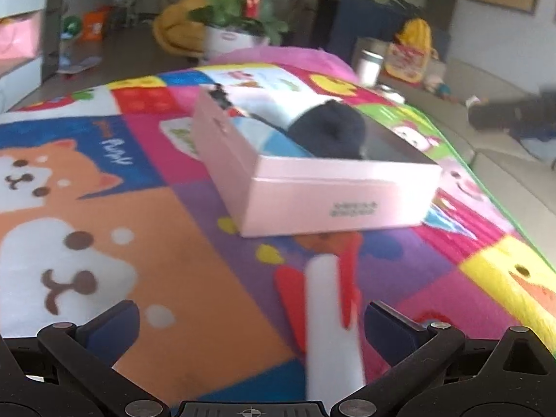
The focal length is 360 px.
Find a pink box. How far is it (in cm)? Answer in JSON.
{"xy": [269, 194], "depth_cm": 25.6}
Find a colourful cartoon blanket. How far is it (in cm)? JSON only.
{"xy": [72, 205], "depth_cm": 26.8}
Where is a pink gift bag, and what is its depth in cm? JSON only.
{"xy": [13, 37], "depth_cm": 158.5}
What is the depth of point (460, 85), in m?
1.970
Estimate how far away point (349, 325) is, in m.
0.179
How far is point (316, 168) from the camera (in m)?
0.257
